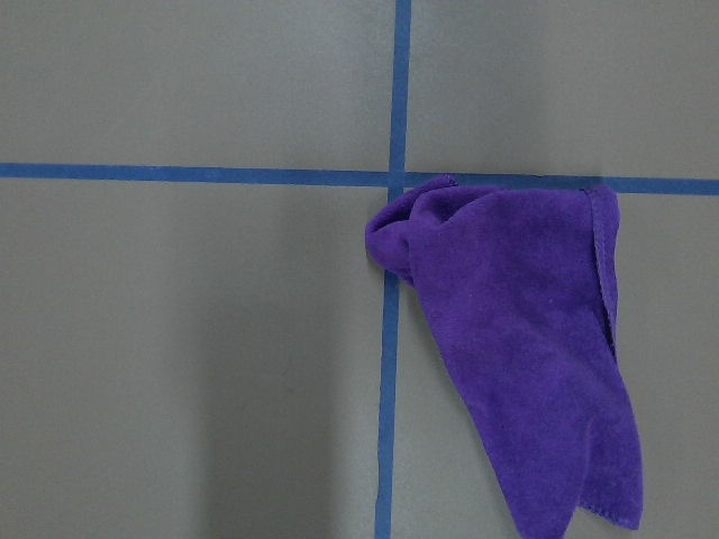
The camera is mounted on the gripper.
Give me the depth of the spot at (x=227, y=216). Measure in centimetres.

I'd estimate 34.7 cm.

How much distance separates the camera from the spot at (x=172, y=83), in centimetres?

The depth is 35.0 cm.

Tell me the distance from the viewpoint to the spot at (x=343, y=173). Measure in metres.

Roughly 0.344 m.

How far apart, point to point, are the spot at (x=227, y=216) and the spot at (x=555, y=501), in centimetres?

Straight line: 27.5 cm.

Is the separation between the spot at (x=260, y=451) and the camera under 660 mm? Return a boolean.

true

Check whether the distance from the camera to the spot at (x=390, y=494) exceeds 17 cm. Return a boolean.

true

